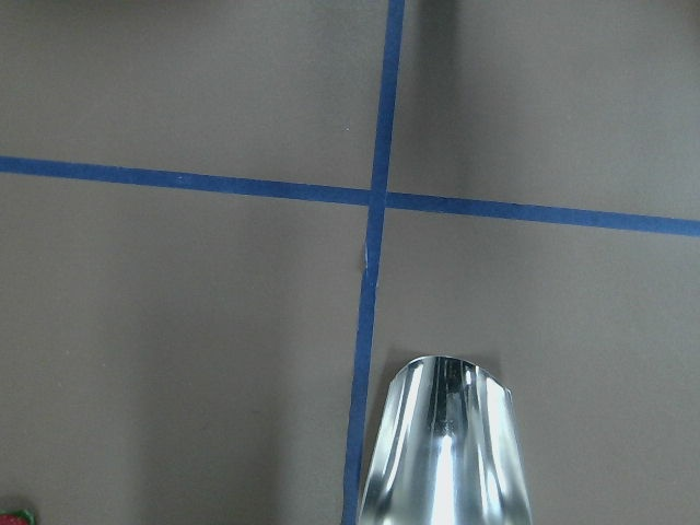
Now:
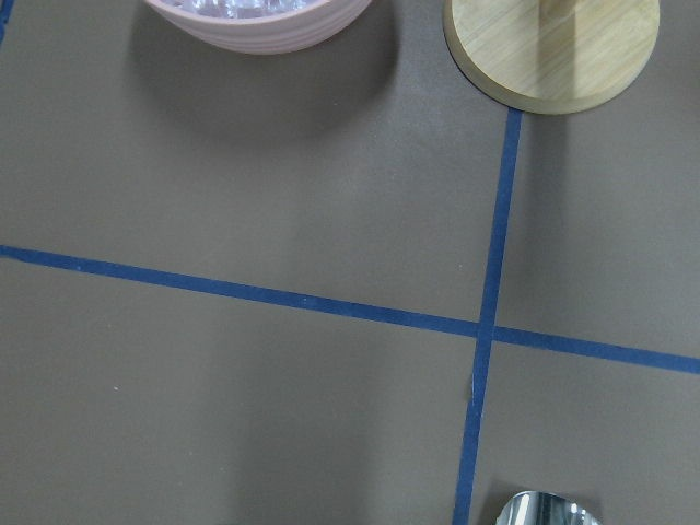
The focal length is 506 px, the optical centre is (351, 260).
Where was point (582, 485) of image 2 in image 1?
[479, 345]
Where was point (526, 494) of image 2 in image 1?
[422, 360]
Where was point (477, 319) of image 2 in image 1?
[368, 187]
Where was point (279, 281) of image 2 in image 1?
[149, 159]
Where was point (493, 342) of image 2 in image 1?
[386, 210]
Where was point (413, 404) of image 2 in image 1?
[306, 279]
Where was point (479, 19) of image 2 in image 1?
out of view
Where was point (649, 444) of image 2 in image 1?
[545, 300]
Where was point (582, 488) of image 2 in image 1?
[479, 348]
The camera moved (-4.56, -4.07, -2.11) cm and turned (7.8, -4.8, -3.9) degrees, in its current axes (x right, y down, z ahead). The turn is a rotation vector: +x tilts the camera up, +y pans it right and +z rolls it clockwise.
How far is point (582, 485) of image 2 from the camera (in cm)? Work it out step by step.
In image 1: (479, 345)
Lens distortion: small
Without the rotation = (479, 345) rotated by (-7.8, 4.8, 3.9) degrees = (522, 432)
Shift in x = 522 - 582 = -60 px
Pixels from centre = 522 - 351 = 171 px
Depth = (focal length * move right - pixels from centre * move ahead) / shift = (506 * (-4.56) - 171 * (-2.11)) / (-60) = (-2307.36 - (-360.81)) / (-60) = -1946.55 / (-60) = 32.4 cm
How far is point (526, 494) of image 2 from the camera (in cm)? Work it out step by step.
In image 1: (422, 360)
Lens distortion: small
Without the rotation = (422, 360) rotated by (-7.8, 4.8, 3.9) degrees = (460, 443)
Shift in x = 460 - 526 = -66 px
Pixels from centre = 460 - 351 = 109 px
Depth = (focal length * move right - pixels from centre * move ahead) / shift = (506 * (-4.56) - 109 * (-2.11)) / (-66) = (-2307.36 - (-229.99)) / (-66) = -2077.37 / (-66) = 31.5 cm
